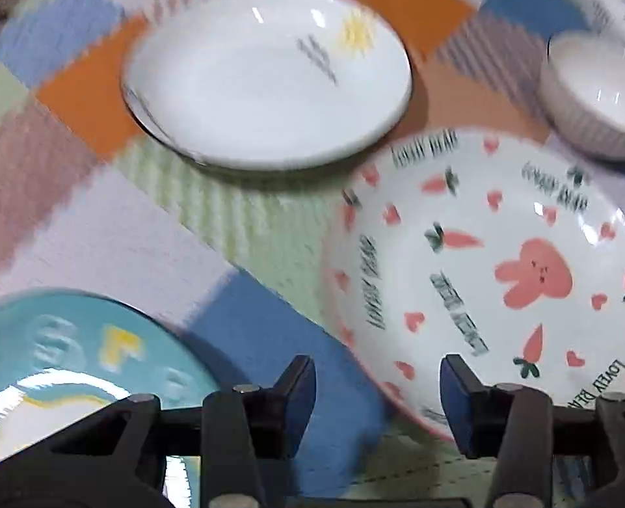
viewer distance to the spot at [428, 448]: 23.9 centimeters
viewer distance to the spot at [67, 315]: 23.7 centimeters
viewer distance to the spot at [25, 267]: 27.6 centimeters
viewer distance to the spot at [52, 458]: 6.9 centimeters
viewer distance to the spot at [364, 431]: 24.3 centimeters
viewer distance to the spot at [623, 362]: 22.9 centimeters
